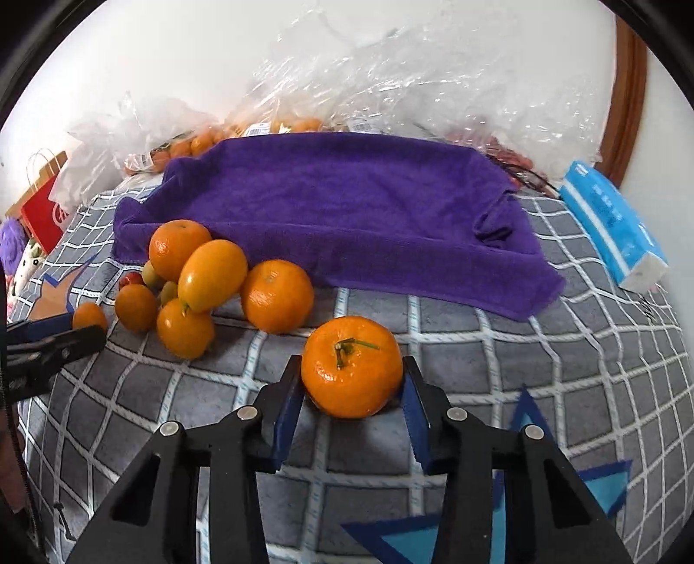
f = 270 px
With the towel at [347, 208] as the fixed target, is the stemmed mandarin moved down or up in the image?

Up

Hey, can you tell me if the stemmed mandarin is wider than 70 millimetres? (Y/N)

N

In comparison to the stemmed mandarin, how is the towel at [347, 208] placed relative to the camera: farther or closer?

Farther

